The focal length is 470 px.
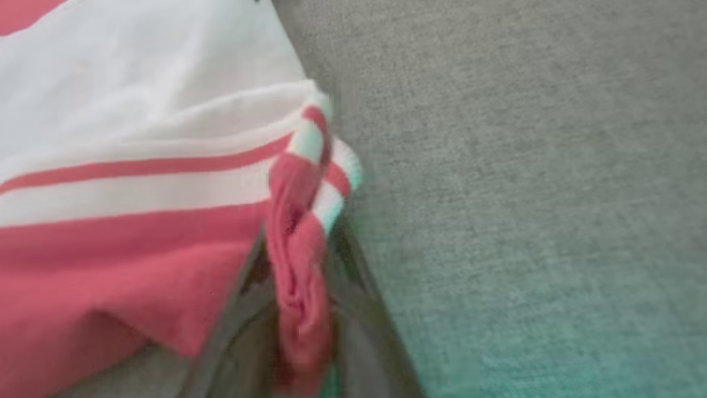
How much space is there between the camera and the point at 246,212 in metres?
0.10

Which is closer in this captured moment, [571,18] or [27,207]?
[27,207]

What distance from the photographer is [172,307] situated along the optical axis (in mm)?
88

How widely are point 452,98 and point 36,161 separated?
0.11 m

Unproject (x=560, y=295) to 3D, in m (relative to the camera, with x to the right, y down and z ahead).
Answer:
(0.039, 0.018, 0.093)

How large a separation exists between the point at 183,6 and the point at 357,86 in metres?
0.06

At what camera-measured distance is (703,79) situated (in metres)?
0.12

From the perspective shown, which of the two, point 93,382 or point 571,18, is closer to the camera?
point 93,382

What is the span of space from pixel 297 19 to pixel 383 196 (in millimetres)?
84

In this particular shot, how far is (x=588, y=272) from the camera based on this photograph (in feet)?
0.31

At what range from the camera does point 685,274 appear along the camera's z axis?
0.09 m

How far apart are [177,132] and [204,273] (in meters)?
0.04

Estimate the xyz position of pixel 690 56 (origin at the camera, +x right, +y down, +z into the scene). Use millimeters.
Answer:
(85, -36, 125)

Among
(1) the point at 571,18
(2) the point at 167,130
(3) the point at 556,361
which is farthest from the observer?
(1) the point at 571,18

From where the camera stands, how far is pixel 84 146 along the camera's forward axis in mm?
106

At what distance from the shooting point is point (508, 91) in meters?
0.12

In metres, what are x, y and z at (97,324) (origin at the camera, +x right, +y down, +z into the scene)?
(-0.052, 0.026, 0.090)

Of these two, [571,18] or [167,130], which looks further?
[571,18]

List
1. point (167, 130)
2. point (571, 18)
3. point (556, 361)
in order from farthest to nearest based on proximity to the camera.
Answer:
point (571, 18)
point (167, 130)
point (556, 361)

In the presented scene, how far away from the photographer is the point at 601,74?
0.12 meters

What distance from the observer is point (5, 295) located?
0.09 metres

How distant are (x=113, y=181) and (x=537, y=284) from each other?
9.3 centimetres
